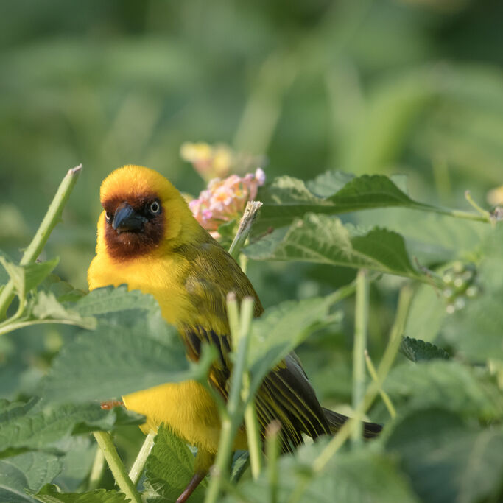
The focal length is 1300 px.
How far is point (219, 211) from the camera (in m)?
0.462
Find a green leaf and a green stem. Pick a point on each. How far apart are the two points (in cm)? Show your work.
Green leaf: pixel (16, 428), depth ≈ 36.8 cm
Green stem: pixel (374, 384), depth ≈ 32.4 cm
Gap in the image plane ≈ 9.6 cm
Depth gap = 36.8 − 32.4 = 4.4 cm
Distance = √(gap in the image plane² + depth gap²) = √(9.6² + 4.4²) = 10.6 cm
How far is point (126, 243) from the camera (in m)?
0.538
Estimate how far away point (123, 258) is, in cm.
53.3
